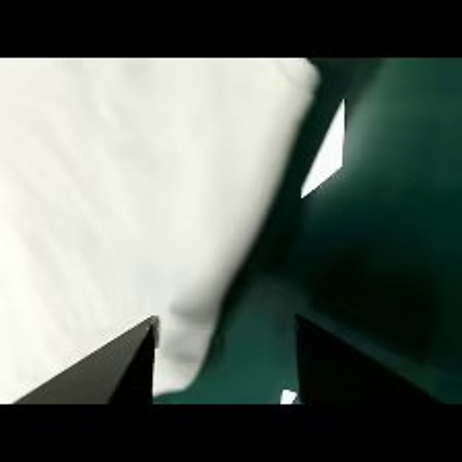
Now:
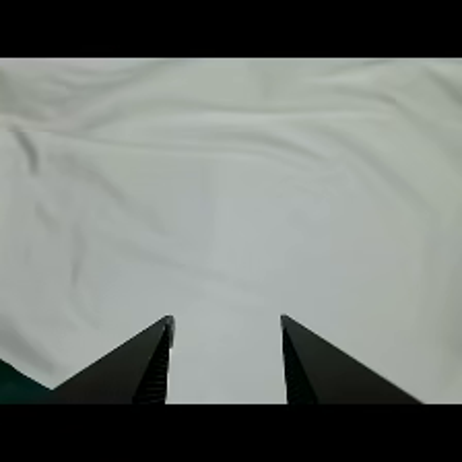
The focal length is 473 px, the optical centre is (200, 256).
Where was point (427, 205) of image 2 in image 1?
out of view
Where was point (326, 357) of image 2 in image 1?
on the gripper
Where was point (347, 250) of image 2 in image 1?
out of view
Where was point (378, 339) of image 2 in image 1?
out of view
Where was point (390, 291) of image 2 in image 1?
out of view
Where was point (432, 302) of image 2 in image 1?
out of view
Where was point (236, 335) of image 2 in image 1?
out of view
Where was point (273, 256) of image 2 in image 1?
out of view
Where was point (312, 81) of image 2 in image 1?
out of view
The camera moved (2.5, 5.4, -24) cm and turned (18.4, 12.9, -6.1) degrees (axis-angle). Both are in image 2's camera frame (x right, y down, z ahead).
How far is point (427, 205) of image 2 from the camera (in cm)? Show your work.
Match in image 1: out of view, so can't triangulate
Depth by eye ~ 34.0 cm
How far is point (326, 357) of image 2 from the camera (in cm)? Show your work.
Match in image 1: it moves with the camera, so can't triangulate
Depth by eye ~ 12.7 cm
